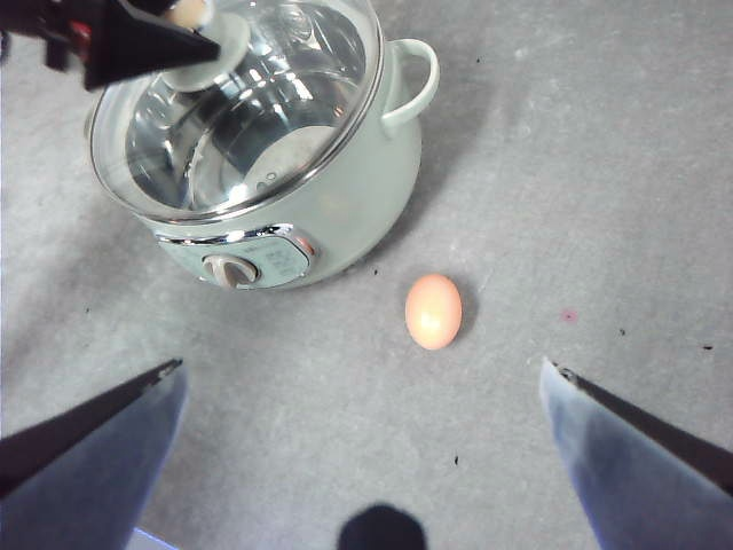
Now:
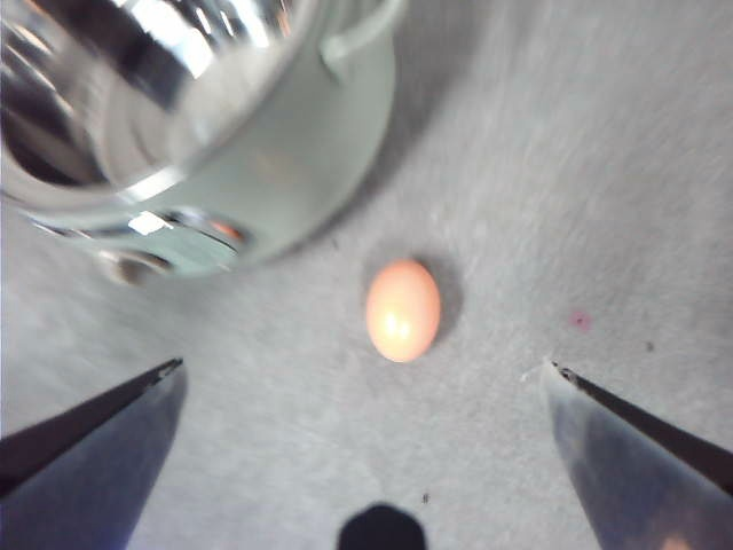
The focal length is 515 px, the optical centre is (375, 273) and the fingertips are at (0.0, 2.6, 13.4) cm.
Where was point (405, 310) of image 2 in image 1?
[435, 309]
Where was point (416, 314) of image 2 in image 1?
[444, 312]
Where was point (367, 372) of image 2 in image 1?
[404, 366]
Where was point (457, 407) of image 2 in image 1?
[478, 387]
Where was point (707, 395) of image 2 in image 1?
[668, 364]
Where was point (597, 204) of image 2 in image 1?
[575, 233]
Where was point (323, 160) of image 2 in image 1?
[376, 197]
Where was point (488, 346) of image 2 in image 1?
[500, 339]
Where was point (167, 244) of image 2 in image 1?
[260, 251]
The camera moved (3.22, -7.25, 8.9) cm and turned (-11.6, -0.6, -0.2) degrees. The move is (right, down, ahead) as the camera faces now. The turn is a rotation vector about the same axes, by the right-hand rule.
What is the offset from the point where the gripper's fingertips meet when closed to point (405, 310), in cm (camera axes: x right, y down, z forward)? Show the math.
In image 1: (435, 309)
Lens distortion: small
With the camera's turn undone = (435, 309) rotated by (11.6, 0.6, 0.2) degrees = (441, 204)
Disparity in y = 204 − 310 = -106 px
Pixels from centre = 204 − 273 = -69 px
Depth = (focal length × move down − pixels from centre × move ahead) / disparity = (515 × (-7.25) − (-69) × 8.9) / (-106) = (-3733.75 − (-614.1)) / (-106) = -3119.65 / (-106) = 29.4 cm
Right of the camera = (x − centre x) × depth / focal length = (405 − 375) × 29.4 / 515 = 1.7 cm
Down from the camera = (y − centre y) × depth / focal length = (310 − 273) × 29.4 / 515 = 2.1 cm
From the fingertips = (right, down, depth) − fingertips = (1.7, 2.1, 29.4) − (0.0, 2.6, 13.4) = (1.7, -0.5, 16.0) cm
Would the fingertips close on that exact spot? no
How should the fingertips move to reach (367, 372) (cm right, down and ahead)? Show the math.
In image 1: (404, 366)
Lens distortion: small
With the camera's turn undone = (404, 366) rotated by (11.6, 0.6, 0.2) degrees = (409, 261)
Disparity in y = 261 − 372 = -111 px
Pixels from centre = 261 − 273 = -12 px
Depth = (focal length × move down − pixels from centre × move ahead) / disparity = (515 × (-7.25) − (-12) × 8.9) / (-111) = (-3733.75 − (-106.8)) / (-111) = -3626.95 / (-111) = 32.7 cm
Right of the camera = (x − centre x) × depth / focal length = (367 − 375) × 32.7 / 515 = -0.5 cm
Down from the camera = (y − centre y) × depth / focal length = (372 − 273) × 32.7 / 515 = 6.3 cm
From the fingertips = (right, down, depth) − fingertips = (-0.5, 6.3, 32.7) − (0.0, 2.6, 13.4) = (-0.5, 3.7, 19.3) cm
Would the fingertips close on that exact spot? no
